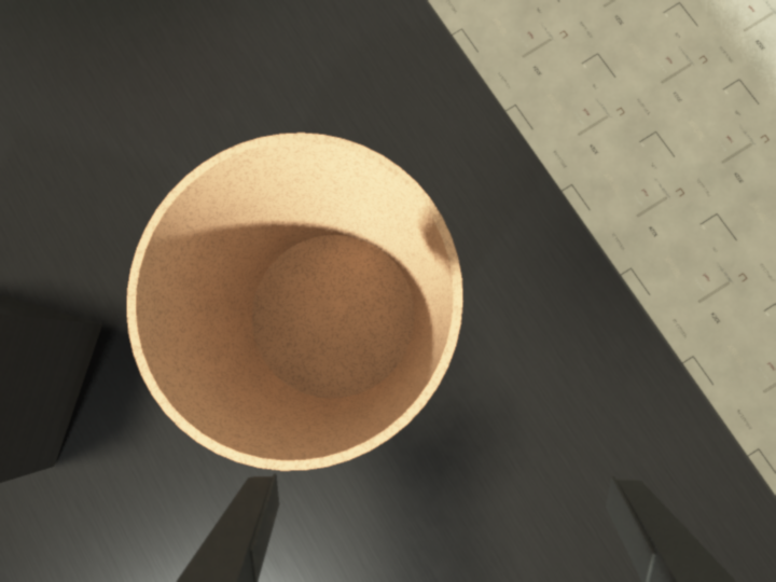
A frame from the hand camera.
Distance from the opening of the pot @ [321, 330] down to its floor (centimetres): 8.2 cm
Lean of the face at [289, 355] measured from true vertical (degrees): 90 deg
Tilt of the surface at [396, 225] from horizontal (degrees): 81 deg
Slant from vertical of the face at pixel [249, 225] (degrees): 9 deg
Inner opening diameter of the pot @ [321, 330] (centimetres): 10.1 cm
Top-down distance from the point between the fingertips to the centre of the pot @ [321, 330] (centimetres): 6.5 cm
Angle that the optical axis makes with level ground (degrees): 82 deg
